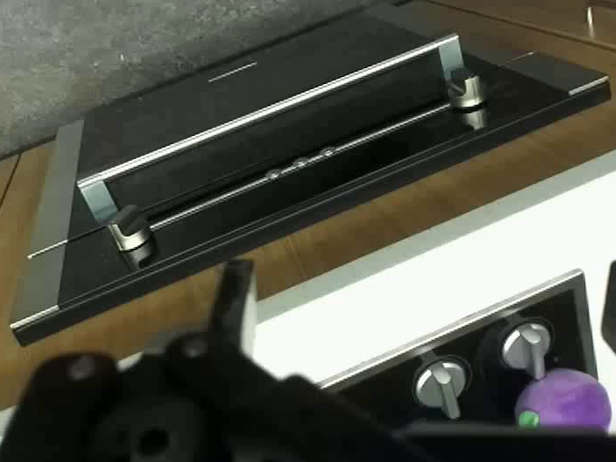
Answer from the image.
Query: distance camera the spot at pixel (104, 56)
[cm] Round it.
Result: About 120 cm.
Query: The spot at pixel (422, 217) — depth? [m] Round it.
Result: The spot at pixel (422, 217) sits about 0.56 m away.
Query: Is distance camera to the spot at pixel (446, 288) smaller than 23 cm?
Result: No
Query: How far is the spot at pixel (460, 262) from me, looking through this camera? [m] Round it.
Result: It's 0.49 m away.
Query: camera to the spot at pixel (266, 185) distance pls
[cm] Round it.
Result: Looks like 69 cm.
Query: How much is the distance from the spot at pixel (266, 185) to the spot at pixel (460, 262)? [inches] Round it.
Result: 10 in
